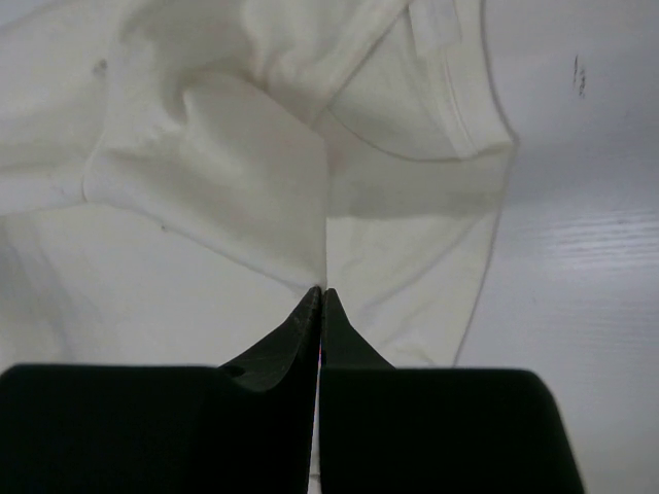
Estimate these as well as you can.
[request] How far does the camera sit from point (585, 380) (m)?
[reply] around 0.280 metres
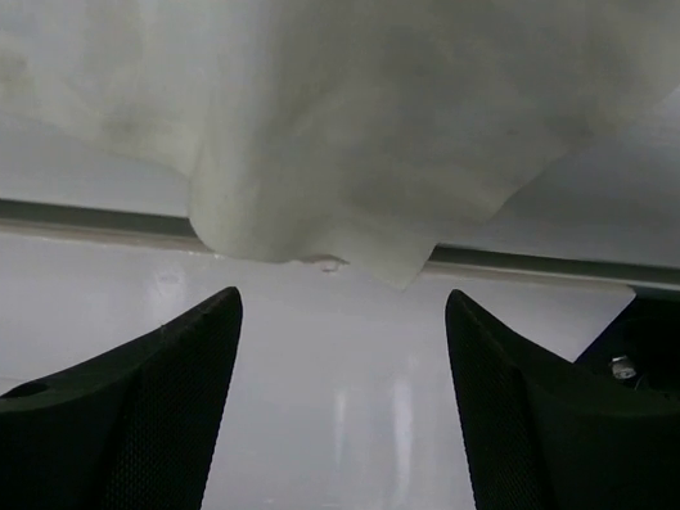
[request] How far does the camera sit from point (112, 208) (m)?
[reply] around 0.197 metres
